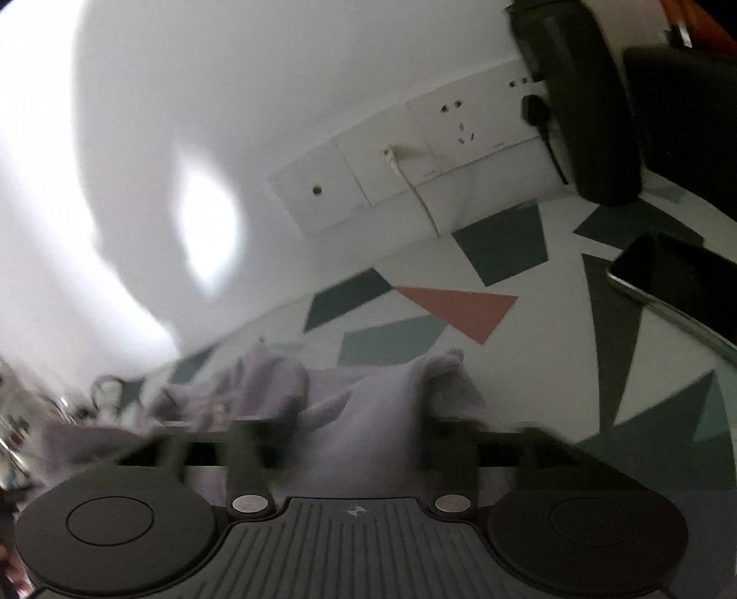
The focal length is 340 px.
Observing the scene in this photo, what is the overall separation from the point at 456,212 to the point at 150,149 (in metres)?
0.37

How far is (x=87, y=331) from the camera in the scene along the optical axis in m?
0.49

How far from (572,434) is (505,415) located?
1.69 inches

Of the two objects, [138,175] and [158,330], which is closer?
[138,175]

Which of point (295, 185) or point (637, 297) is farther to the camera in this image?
point (295, 185)

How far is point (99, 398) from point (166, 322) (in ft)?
1.01

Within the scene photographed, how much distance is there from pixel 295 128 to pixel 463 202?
197 mm

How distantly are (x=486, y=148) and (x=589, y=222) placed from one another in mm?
134

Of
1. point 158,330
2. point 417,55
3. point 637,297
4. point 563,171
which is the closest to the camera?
point 637,297

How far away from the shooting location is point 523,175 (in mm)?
326

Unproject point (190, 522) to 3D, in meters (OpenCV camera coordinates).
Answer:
(-0.028, 0.034, 0.049)

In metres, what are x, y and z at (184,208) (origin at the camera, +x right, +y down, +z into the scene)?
(-0.201, -0.143, 0.371)

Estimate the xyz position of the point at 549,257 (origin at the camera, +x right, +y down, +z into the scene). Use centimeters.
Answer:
(16.6, -5.7, 25.3)

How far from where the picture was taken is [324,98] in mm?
297

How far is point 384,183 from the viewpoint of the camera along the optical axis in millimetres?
347

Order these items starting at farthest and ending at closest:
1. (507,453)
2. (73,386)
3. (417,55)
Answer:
1. (73,386)
2. (417,55)
3. (507,453)

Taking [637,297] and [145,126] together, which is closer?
[637,297]

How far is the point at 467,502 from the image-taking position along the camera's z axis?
0.185ft

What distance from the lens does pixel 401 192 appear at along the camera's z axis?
1.153ft

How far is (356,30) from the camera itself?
0.25 meters

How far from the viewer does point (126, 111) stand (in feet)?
0.96

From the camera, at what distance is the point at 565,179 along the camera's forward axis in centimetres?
31.3

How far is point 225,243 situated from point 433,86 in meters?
0.30
